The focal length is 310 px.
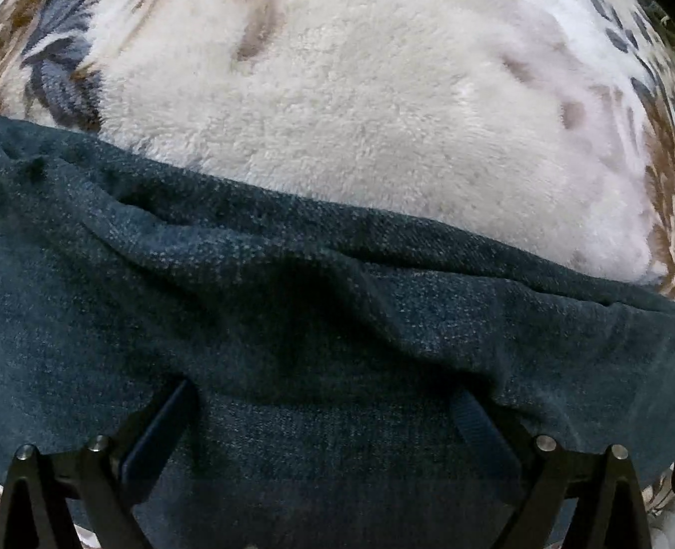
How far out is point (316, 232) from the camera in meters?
0.084

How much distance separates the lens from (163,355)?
3.35 inches

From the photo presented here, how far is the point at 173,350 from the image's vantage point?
85mm

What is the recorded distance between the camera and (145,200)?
0.083 metres

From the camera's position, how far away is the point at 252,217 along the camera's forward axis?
8.4cm

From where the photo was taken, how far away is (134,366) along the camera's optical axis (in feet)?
0.271

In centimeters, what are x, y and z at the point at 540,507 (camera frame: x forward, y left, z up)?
(4.2, -4.6, -5.0)

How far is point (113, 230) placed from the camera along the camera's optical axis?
0.076 meters

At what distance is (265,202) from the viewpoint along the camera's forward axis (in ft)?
0.273

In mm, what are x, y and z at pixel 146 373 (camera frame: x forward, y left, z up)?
(83, 62, -32)

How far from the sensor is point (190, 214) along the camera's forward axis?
83 mm
